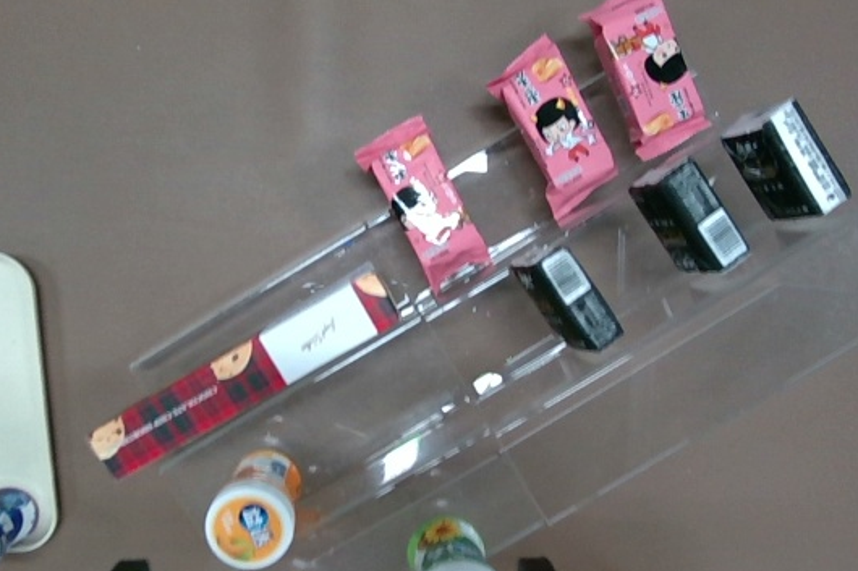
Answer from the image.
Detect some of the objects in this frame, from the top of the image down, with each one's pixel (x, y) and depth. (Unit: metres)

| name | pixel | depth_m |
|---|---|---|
| pink snack packet | [538, 88] | 0.451 |
| small black box | [777, 151] | 0.388 |
| pink snack packet | [405, 162] | 0.457 |
| small black box | [679, 203] | 0.388 |
| small black box | [565, 295] | 0.394 |
| red plaid cookie box | [345, 317] | 0.427 |

